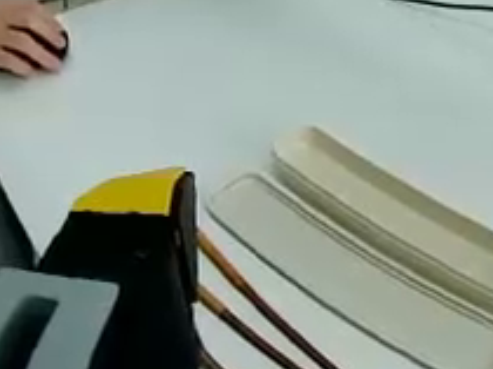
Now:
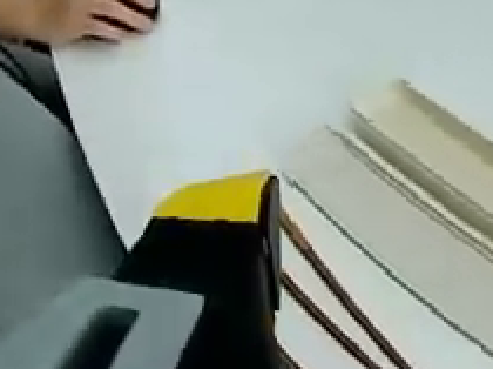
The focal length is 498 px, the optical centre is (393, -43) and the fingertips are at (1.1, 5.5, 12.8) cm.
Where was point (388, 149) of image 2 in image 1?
[314, 194]
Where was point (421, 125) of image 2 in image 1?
[338, 171]
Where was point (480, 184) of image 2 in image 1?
[406, 225]
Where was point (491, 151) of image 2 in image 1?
[409, 194]
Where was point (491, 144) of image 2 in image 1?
[409, 188]
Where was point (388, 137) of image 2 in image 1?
[313, 183]
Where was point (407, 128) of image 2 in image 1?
[326, 173]
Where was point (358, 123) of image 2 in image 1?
[281, 169]
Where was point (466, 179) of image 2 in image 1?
[392, 221]
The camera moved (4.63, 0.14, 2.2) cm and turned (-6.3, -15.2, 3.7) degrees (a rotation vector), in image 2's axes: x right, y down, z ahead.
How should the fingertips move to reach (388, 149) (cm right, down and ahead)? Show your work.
In image 1: (314, 194)
Lens distortion: too large to triangulate
Estimated depth ≈ 34.8 cm
Right of the camera ≈ -0.4 cm
Down from the camera ≈ 14.2 cm
Offset = (right, down, depth) - fingertips = (-0.4, 14.2, 34.8) - (1.1, 5.5, 12.8) = (-1.5, 8.7, 22.0) cm
Between the fingers? no
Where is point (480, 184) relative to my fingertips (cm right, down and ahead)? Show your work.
In image 1: (406, 225)
Lens distortion: too large to triangulate
Estimated depth ≈ 31.7 cm
Right of the camera ≈ 6.0 cm
Down from the camera ≈ 15.8 cm
Offset = (right, down, depth) - fingertips = (6.0, 15.8, 31.7) - (1.1, 5.5, 12.8) = (4.9, 10.3, 18.9) cm
Between the fingers? no
